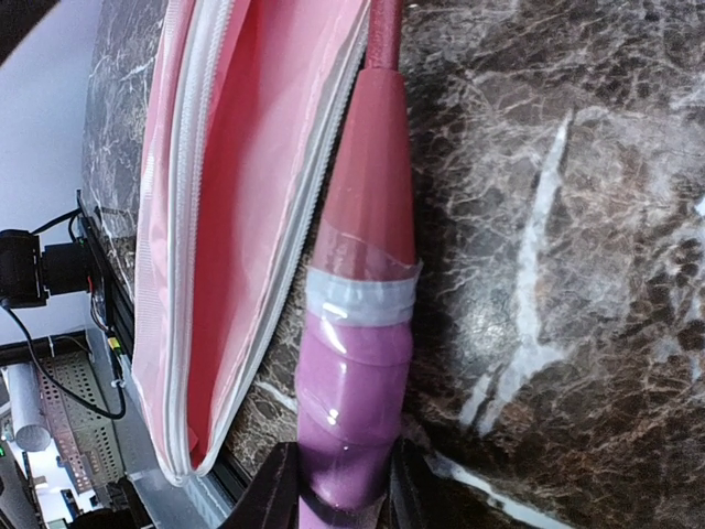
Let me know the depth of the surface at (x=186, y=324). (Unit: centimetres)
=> 15.0 centimetres
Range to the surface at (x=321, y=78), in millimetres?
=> 95 millimetres
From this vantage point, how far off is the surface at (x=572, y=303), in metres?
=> 0.062 metres
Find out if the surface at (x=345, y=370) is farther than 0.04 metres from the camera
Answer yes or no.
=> yes
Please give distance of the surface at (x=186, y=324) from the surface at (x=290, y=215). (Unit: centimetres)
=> 7.6 centimetres
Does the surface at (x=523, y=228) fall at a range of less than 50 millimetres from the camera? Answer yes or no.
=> no
